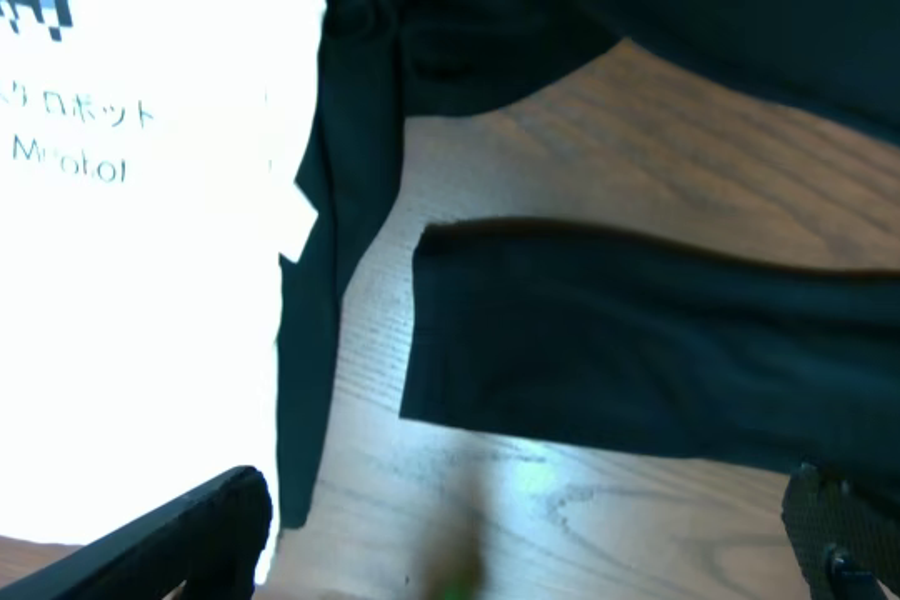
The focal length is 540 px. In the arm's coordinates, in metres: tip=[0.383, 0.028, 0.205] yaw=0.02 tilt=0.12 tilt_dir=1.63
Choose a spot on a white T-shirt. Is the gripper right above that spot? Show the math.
White T-shirt: at (152, 92)
Spot straight below the gripper: (530, 233)
Error right in the image ≈ -0.180 m
Error up in the image ≈ 0.071 m
Image right, in the arm's axes = (cos(yaw), sin(yaw)) = (cos(0.02), sin(0.02)) = (1.000, 0.020)
Image up, in the arm's axes = (-sin(yaw), cos(yaw)) = (-0.020, 1.000)
Move = error right × image right + error up × image up = -0.180 × (1.000, 0.020) + 0.071 × (-0.020, 1.000) = (-0.181, 0.067) m
New position = tip + move = (0.383, 0.028) + (-0.181, 0.067) = (0.202, 0.095) m
Distance to move = √((-0.181)² + 0.067²) = 0.193 m
Lined up (within 0.02 m)? 0.193 ≥ 0.02, so no
